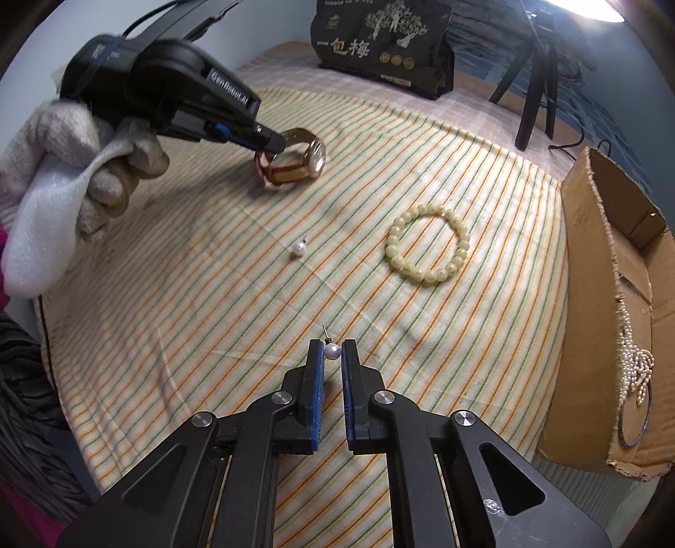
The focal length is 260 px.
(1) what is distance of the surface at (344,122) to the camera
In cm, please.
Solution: approx. 23.5 centimetres
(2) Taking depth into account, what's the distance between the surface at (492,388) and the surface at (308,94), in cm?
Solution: approx. 36.0 centimetres
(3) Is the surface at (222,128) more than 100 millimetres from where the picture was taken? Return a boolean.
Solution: true
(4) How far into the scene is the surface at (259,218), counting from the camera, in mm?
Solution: approx. 185 millimetres
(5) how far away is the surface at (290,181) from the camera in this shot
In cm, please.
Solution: approx. 19.1 centimetres
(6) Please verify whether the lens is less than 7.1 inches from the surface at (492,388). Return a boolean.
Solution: true
